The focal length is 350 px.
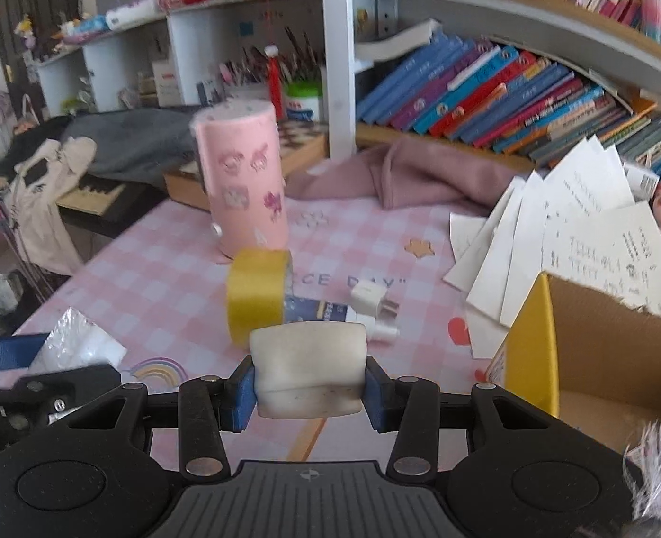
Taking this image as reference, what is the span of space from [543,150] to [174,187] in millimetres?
603

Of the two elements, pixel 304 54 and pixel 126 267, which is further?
pixel 304 54

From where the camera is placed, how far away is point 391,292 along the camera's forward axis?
1.157 ft

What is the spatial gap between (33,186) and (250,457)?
70.7cm

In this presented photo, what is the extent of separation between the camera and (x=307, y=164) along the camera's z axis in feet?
1.783

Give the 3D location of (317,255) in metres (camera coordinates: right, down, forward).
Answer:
(-0.015, -0.015, 0.397)

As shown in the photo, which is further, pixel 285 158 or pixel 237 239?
pixel 285 158

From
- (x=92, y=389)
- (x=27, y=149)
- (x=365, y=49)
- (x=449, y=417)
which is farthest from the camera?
(x=27, y=149)

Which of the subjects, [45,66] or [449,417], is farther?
[45,66]

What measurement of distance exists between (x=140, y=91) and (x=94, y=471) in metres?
1.138

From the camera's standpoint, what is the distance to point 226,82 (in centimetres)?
72.8

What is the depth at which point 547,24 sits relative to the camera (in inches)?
18.39

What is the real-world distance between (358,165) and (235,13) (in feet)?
2.028

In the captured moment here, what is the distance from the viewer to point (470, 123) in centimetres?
52.9

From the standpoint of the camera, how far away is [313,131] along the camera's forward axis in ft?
1.883

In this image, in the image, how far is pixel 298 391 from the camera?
123 mm

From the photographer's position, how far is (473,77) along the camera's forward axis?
0.477 m

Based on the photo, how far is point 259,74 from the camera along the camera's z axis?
690 mm

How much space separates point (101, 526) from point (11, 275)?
4.964 ft

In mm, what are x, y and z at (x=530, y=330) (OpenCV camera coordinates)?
(126, 37, 194)

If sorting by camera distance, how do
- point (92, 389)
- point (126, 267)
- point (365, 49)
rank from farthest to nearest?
point (365, 49) > point (126, 267) > point (92, 389)

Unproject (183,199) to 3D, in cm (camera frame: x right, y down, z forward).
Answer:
(-21.3, -10.3, 47.9)

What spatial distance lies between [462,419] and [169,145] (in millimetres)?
574
